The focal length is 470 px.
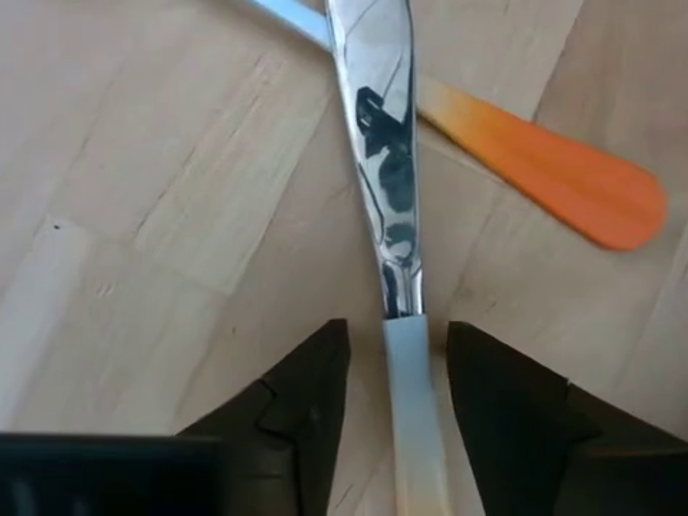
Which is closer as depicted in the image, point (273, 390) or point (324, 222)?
point (273, 390)

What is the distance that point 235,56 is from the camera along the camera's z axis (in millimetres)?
91

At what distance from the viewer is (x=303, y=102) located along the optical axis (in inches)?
3.65

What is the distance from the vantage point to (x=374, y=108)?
91 mm

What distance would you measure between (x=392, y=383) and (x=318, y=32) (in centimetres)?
7.2

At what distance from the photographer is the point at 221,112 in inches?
3.54

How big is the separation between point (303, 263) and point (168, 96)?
0.041 m

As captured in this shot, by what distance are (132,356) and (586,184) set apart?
0.314ft

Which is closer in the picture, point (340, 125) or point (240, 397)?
point (240, 397)

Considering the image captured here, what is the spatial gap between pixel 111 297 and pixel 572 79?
100 millimetres

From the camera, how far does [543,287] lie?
0.094 m

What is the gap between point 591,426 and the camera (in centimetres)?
6.0

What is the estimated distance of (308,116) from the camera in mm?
93

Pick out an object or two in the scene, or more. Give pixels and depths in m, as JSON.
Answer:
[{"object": "orange utensil", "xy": [546, 165], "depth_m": 0.093}, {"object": "silver utensil", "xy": [380, 158], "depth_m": 0.091}]

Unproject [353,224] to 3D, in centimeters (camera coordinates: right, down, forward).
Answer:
(0.2, -0.7, 9.4)

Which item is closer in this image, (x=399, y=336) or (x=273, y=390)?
(x=273, y=390)

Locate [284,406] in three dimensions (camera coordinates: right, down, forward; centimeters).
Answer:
(-0.8, 2.1, 6.5)

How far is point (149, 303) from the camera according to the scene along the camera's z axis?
8.8 cm
